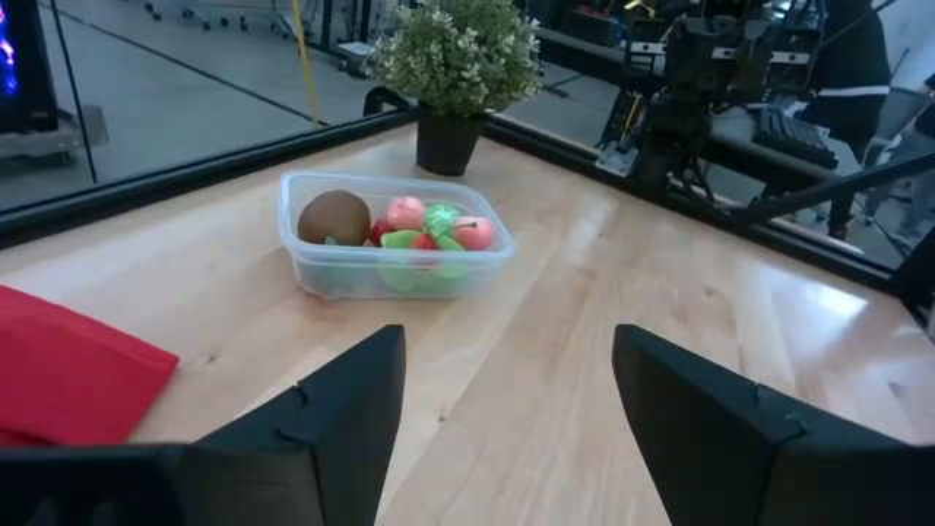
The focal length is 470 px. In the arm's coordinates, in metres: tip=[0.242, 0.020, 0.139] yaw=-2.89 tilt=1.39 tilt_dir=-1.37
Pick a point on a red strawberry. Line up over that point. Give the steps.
Red strawberry: at (382, 227)
Spot straight below the gripper: below the picture
Error right in the picture ≈ -0.057 m
Error up in the picture ≈ 0.265 m
Picture right, in the arm's axes = (cos(yaw), sin(yaw)) = (cos(-2.89), sin(-2.89)) = (-0.969, -0.249)
Picture up, in the arm's axes = (-sin(yaw), cos(yaw)) = (0.249, -0.969)
Move = error right · picture right + error up · picture up = -0.057 · (-0.969, -0.249) + 0.265 · (0.249, -0.969) = (0.121, -0.243) m
New position = tip + move = (0.242, 0.020) + (0.121, -0.243) = (0.363, -0.223) m
Distance to move = √(0.121² + (-0.243)²) = 0.271 m
Already lined up (within 0.02 m)? 0.271 ≥ 0.02, so no
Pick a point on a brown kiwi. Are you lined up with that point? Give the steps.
Brown kiwi: at (336, 214)
Spot straight below the gripper: below the picture
Error right in the picture ≈ -0.091 m
Error up in the picture ≈ 0.245 m
Picture right, in the arm's axes = (cos(yaw), sin(yaw)) = (cos(-2.89), sin(-2.89)) = (-0.969, -0.249)
Picture up, in the arm's axes = (-sin(yaw), cos(yaw)) = (0.249, -0.969)
Move = error right · picture right + error up · picture up = -0.091 · (-0.969, -0.249) + 0.245 · (0.249, -0.969) = (0.149, -0.215) m
New position = tip + move = (0.242, 0.020) + (0.149, -0.215) = (0.391, -0.195) m
Distance to move = √(0.149² + (-0.215)²) = 0.262 m
Lined up (within 0.02 m)? 0.262 ≥ 0.02, so no
